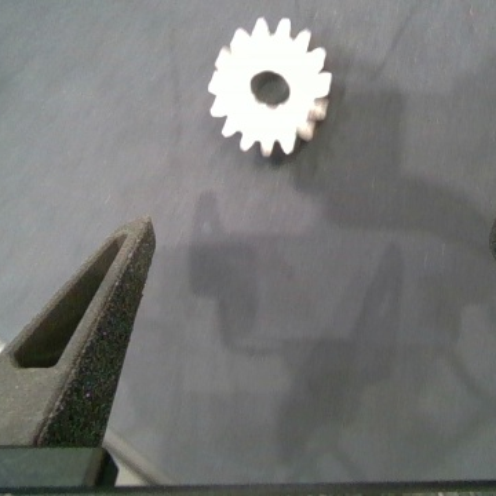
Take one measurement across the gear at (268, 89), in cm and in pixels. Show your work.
True size ≈ 4.0 cm
Edges: (241, 132), (307, 30)
Size in the image = √((307 − 241)² + (132 − 30)²) = 121 px
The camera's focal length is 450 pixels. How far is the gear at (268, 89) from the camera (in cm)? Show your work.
Distance from the camera = focal length × true size ÷ size in the image = 450 × 4.0 ÷ 121 = 14.9 cm
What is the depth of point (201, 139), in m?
0.188
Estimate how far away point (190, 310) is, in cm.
21.4
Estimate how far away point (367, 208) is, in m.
0.188
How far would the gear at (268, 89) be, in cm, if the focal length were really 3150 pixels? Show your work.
Distance from the camera = focal length × true size ÷ size in the image = 3150 × 4.0 ÷ 121 = 104.1 cm
